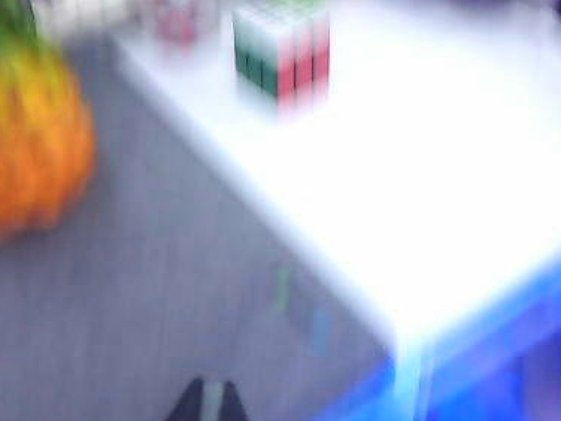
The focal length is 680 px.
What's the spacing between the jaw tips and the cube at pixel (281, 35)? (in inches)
17.0in
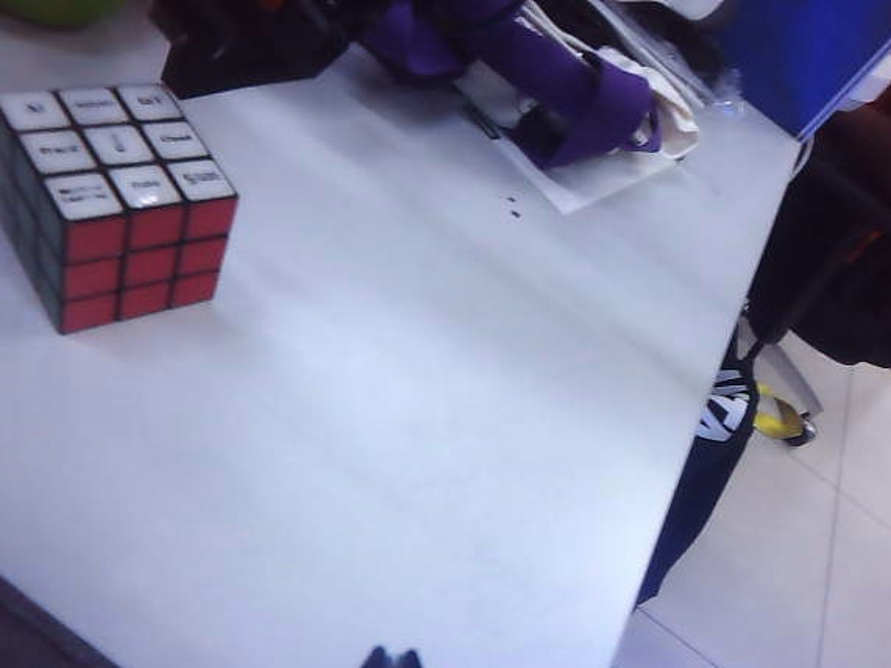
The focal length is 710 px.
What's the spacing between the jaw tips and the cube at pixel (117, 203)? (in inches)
7.0in
